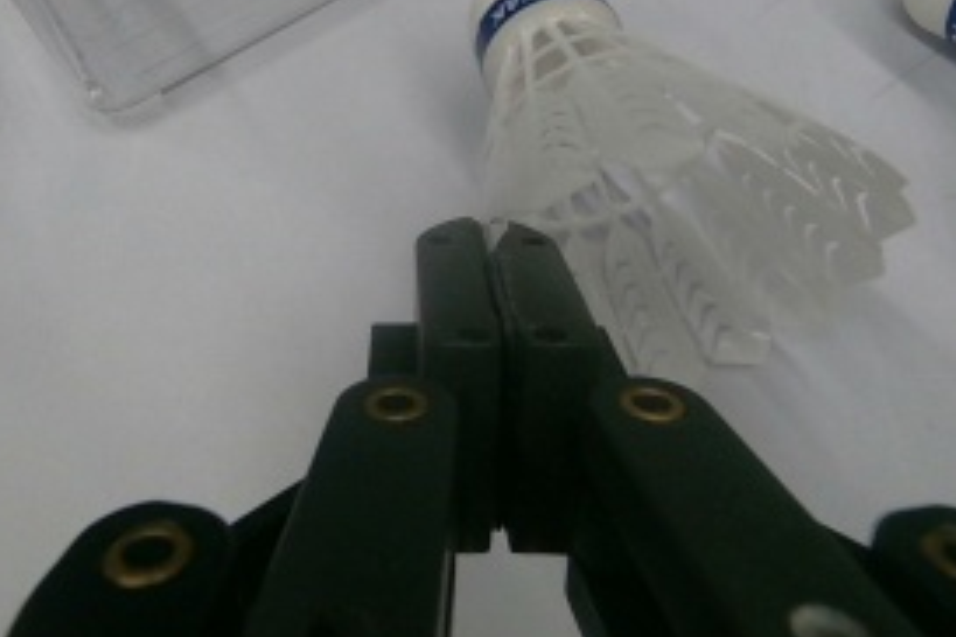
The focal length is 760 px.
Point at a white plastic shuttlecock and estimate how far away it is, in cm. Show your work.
Location: (716, 208)
Opposite edges: (494, 97), (822, 306)
Span in pixels = √((822 − 494)² + (306 − 97)²) = 389 px
Real span ≈ 6.1 cm
Depth = focal length × real span ÷ span in pixels = 760 × 6.1 ÷ 389 = 11.9 cm
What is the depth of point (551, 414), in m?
0.078
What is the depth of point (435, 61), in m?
0.164
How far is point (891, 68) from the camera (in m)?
0.154
